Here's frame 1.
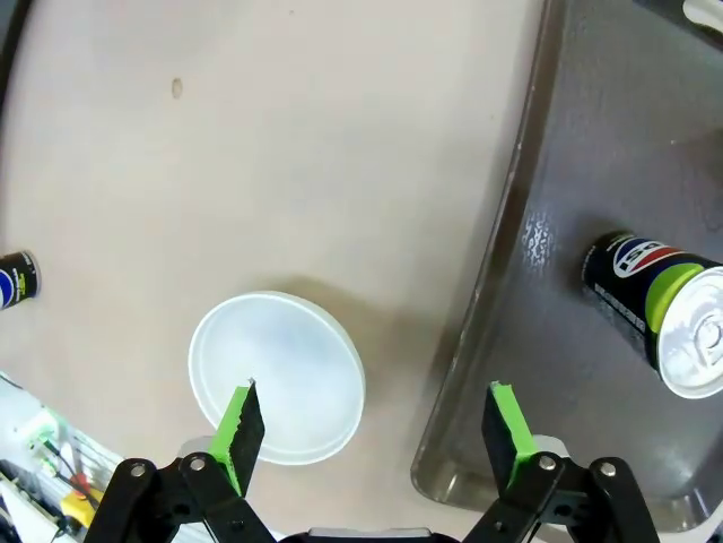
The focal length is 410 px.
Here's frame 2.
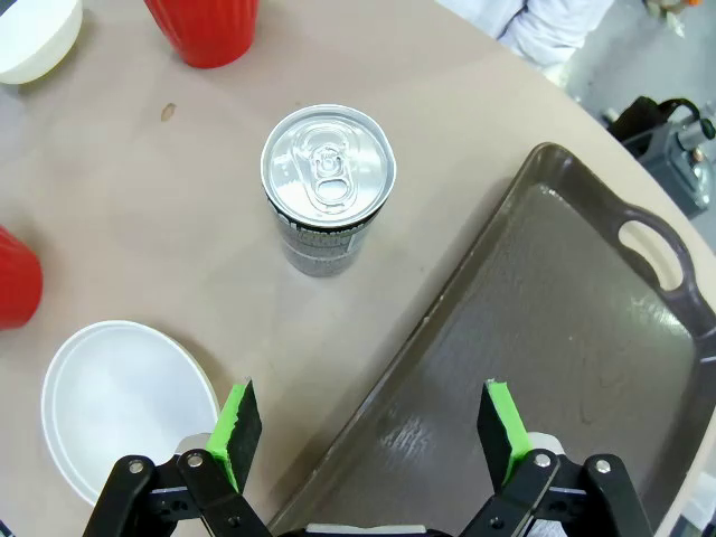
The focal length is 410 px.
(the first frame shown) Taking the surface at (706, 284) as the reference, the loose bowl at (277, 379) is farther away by 17.6 centimeters.
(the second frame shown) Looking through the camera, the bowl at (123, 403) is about 22.0 centimeters away.
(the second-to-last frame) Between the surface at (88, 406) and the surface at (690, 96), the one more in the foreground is the surface at (690, 96).
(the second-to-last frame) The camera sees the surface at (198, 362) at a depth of 24.8 centimeters.
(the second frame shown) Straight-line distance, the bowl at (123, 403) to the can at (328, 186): 19.6 centimeters.
